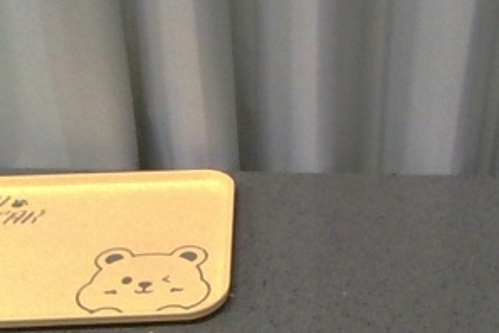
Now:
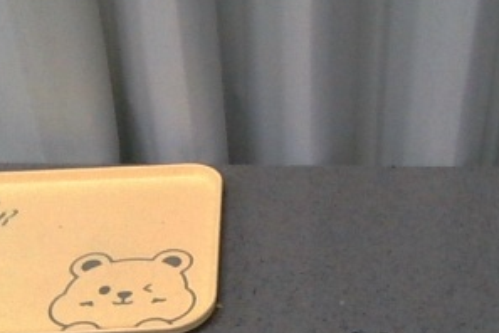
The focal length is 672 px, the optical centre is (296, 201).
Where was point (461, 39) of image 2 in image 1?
[456, 56]
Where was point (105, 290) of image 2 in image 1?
[127, 280]
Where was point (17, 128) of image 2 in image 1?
[44, 135]
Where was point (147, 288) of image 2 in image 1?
[165, 279]
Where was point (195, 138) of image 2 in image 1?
[209, 144]
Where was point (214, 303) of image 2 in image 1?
[227, 293]
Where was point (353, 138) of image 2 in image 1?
[357, 148]
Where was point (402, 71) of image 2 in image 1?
[402, 85]
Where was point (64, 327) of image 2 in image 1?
[91, 311]
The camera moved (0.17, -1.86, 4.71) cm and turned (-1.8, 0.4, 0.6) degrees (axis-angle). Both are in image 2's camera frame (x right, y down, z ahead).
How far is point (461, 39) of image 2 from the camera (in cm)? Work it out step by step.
Same point in image 1: (456, 56)
Lens distortion: small
Without the rotation = (456, 56) rotated by (1.8, -0.4, -0.6) degrees = (451, 32)
Parallax in x = 451 − 461 = -10 px
Pixels from centre = 451 − 296 = 155 px
Depth = (focal length × move right − pixels from centre × move ahead) / parallax = (672 × 0.17 − 155 × 4.71) / (-10) = (114.24 − 730.05) / (-10) = -615.81 / (-10) = 61.6 cm
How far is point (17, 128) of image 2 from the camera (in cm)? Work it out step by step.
Same point in image 1: (44, 135)
Lens distortion: small
Without the rotation = (44, 135) rotated by (1.8, -0.4, -0.6) degrees = (37, 116)
Parallax in x = 37 − 17 = 20 px
Pixels from centre = 37 − 296 = -259 px
Depth = (focal length × move right − pixels from centre × move ahead) / parallax = (672 × 0.17 − (-259) × 4.71) / 20 = (114.24 − (-1219.89)) / 20 = 1334.13 / 20 = 66.7 cm
